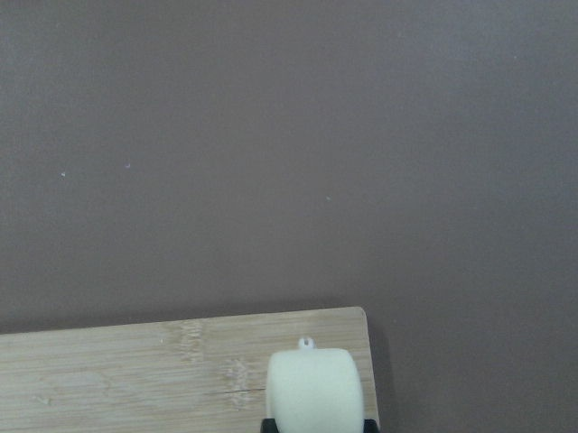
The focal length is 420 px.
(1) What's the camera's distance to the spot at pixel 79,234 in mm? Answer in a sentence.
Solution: From where the picture was taken, the spot at pixel 79,234 is about 230mm away.
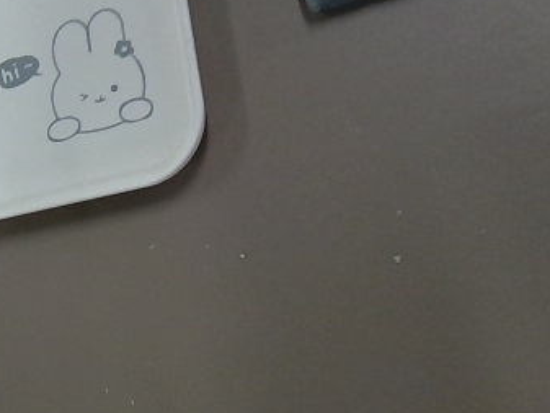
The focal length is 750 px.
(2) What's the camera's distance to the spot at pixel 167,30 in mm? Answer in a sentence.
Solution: From where the picture was taken, the spot at pixel 167,30 is about 375mm away.
